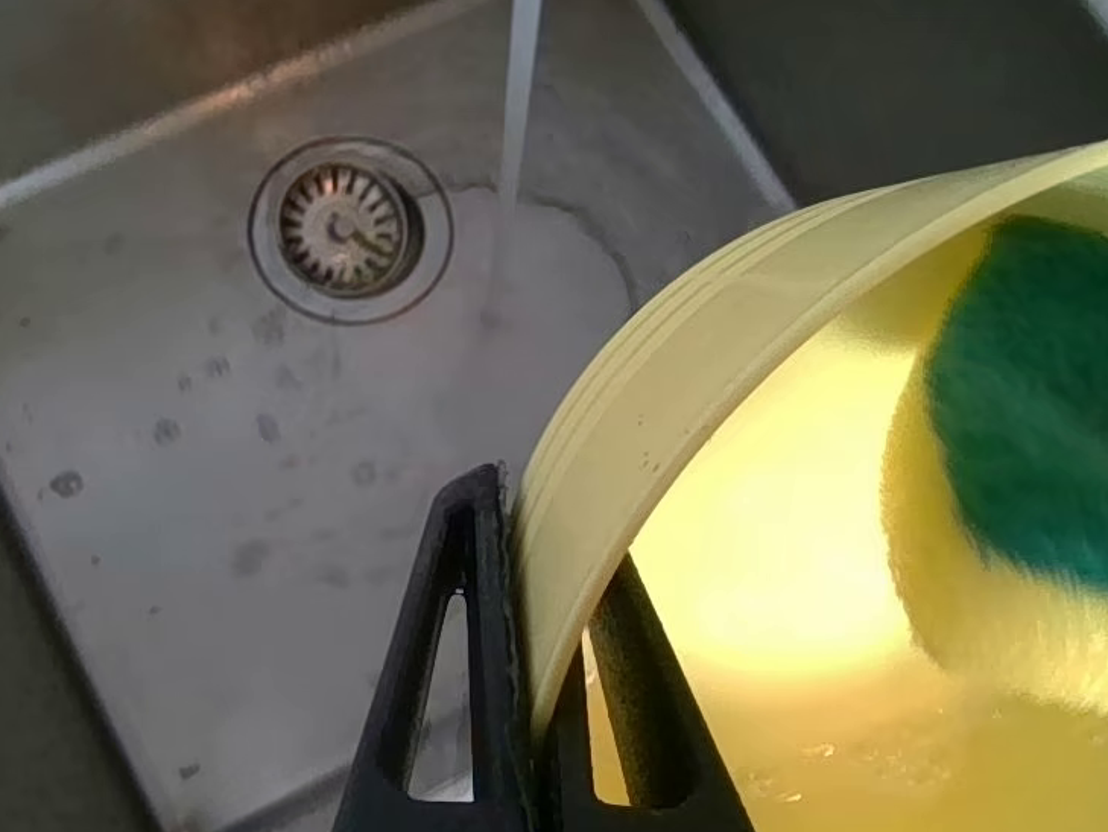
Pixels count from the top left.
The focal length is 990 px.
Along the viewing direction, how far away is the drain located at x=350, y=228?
568 millimetres.
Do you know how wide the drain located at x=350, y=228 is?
116 millimetres.
